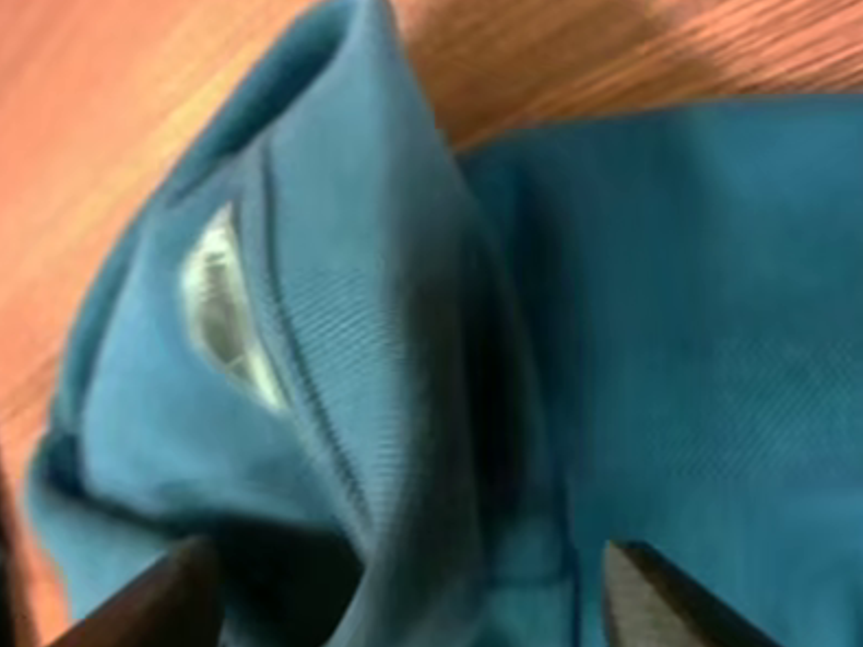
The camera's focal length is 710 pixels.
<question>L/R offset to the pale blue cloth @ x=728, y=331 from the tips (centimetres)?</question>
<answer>Should be 6.2 cm right.</answer>
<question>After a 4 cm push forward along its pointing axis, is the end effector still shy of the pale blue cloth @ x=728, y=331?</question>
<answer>yes</answer>
